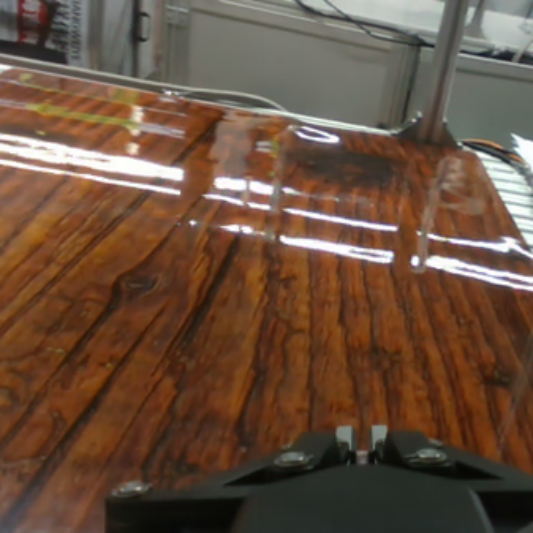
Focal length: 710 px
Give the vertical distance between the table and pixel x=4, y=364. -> 0.000m.
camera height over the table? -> 0.245m.
